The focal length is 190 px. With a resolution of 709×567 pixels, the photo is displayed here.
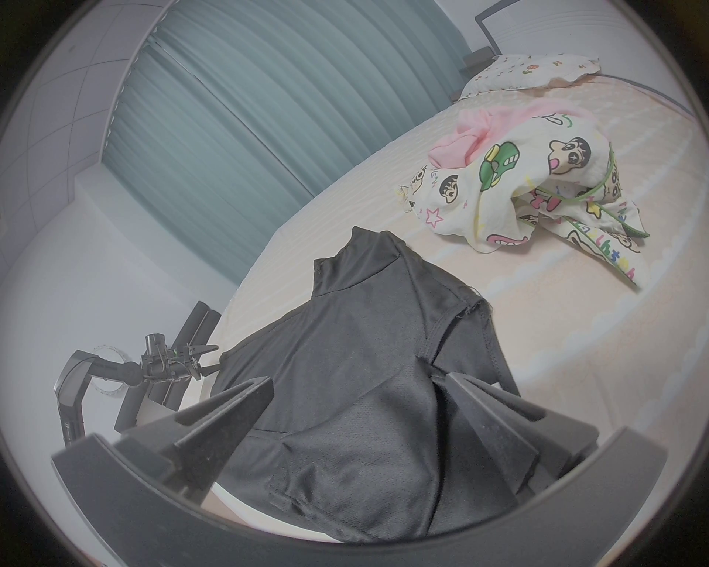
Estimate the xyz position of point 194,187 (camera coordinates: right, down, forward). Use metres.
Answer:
(-1.583, -0.949, 1.416)

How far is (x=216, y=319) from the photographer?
6.225 ft

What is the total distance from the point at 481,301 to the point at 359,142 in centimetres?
151.2

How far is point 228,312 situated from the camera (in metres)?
0.79

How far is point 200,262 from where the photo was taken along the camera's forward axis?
2.02m

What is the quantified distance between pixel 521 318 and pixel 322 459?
0.21 metres

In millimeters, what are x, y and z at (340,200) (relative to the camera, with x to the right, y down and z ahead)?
(-54, -318, 699)

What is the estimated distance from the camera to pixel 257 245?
1.95 meters

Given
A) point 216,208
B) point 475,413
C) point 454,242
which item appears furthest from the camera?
point 216,208

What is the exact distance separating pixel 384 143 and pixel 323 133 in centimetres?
46.2

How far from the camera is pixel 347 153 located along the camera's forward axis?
4.197 ft

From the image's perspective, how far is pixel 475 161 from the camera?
138 millimetres

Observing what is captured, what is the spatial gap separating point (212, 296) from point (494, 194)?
8.884ft

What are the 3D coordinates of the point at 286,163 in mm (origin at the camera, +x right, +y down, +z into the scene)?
(-543, -961, 1335)

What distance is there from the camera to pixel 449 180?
18.1 centimetres

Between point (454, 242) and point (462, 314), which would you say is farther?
point (454, 242)

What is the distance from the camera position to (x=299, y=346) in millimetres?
270

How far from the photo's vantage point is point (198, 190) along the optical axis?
1.45m

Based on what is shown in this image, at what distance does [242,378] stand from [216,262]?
7.887 feet

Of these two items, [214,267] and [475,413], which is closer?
[475,413]

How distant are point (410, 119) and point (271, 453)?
1.74m

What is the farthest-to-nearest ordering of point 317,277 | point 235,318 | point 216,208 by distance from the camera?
point 216,208 > point 235,318 > point 317,277

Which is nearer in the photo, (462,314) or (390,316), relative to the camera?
(462,314)
